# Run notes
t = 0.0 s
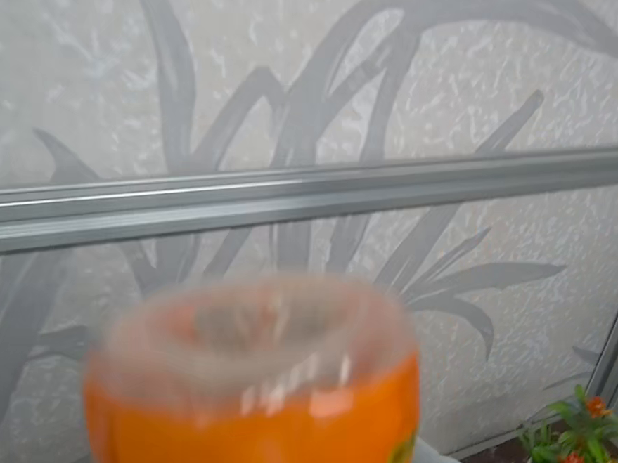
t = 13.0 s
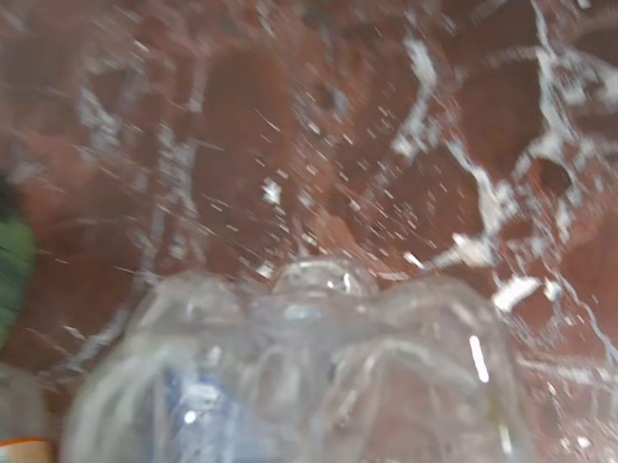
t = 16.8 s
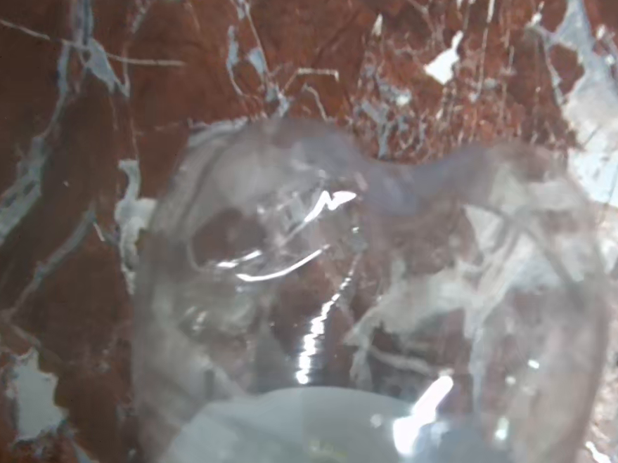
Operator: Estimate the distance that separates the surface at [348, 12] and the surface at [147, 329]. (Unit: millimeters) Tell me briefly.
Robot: roughly 77 millimetres
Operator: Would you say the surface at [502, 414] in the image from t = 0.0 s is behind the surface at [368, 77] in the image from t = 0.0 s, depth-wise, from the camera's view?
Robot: yes
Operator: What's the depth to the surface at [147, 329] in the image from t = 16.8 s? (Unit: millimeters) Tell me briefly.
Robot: Approximately 108 millimetres.
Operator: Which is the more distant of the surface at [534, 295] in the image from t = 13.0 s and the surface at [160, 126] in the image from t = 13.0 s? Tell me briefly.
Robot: The surface at [160, 126] in the image from t = 13.0 s, it's more distant.
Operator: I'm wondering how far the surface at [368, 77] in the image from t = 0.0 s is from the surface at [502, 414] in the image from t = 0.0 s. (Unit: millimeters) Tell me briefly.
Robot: Close to 508 millimetres.
